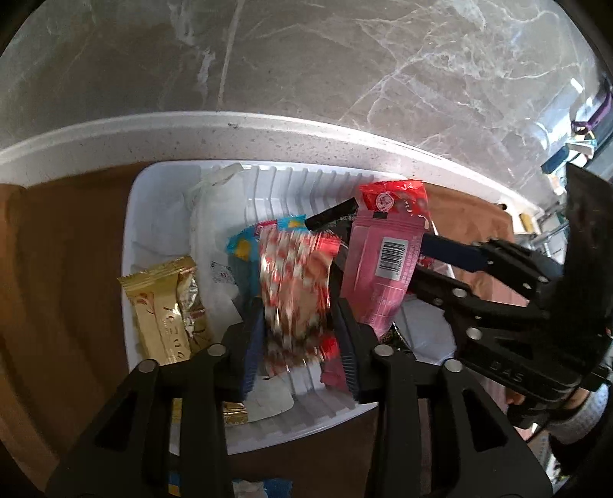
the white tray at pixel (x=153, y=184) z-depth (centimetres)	14.4
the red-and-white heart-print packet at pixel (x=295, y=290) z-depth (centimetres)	11.6
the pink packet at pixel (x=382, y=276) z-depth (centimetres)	12.5
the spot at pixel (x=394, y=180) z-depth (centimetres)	23.7
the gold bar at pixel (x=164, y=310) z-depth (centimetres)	9.7
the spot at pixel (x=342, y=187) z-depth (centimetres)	22.0
